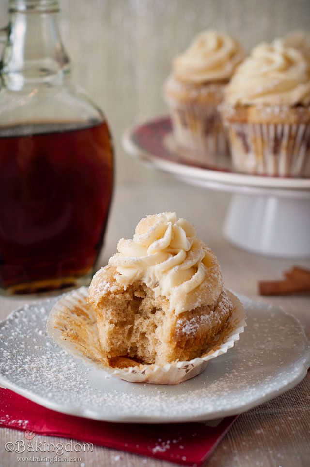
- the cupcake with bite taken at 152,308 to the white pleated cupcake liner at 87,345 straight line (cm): 4.1
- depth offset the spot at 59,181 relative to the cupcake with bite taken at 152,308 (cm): 8.9
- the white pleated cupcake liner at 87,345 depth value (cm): 44.3
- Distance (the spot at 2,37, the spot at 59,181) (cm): 10.0
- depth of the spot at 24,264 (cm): 53.3
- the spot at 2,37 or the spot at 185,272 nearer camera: spot at 185,272
